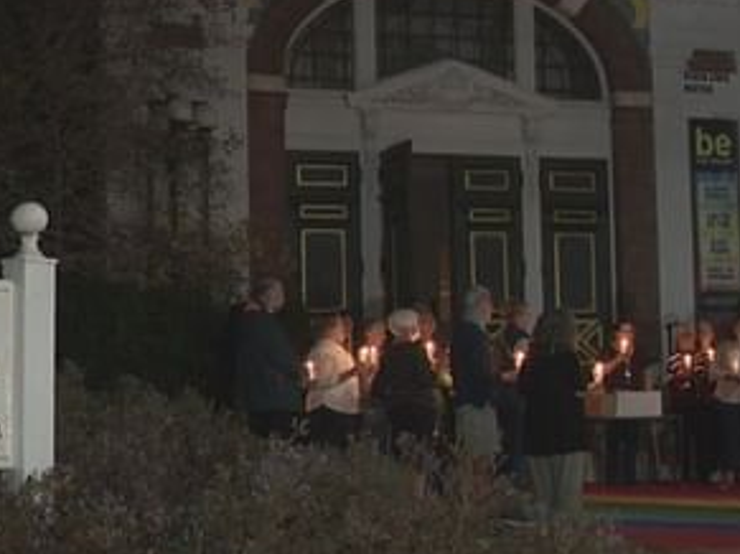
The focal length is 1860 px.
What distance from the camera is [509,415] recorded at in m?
13.6

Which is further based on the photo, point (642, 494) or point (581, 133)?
point (581, 133)

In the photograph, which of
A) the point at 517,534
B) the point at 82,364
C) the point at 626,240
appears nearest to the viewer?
the point at 517,534

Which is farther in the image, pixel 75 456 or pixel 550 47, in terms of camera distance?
pixel 550 47

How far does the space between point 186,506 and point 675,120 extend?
1344 centimetres

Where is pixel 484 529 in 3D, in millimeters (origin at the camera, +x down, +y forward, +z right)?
(1114, 8212, 503)

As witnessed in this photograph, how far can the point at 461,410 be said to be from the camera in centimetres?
1197

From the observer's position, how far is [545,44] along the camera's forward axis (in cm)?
2103

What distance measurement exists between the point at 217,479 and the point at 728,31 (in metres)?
13.8

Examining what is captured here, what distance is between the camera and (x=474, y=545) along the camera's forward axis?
8.03 meters

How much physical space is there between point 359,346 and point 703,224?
20.7 ft

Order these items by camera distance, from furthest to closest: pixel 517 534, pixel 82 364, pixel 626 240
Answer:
pixel 626 240
pixel 82 364
pixel 517 534

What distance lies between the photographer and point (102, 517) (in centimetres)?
827

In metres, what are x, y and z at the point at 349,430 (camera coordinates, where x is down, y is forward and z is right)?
(1.02, 12.37, -0.14)

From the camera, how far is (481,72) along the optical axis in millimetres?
20258

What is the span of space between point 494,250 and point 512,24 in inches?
111

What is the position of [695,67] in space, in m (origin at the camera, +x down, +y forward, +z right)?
(-2.38, 21.19, 3.69)

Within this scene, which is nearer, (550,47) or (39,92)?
(39,92)

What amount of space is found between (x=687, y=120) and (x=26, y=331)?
1346 centimetres

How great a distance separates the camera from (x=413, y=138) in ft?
64.9

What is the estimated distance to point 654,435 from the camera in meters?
16.4

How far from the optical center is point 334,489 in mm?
8408

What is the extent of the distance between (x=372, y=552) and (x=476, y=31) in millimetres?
13499
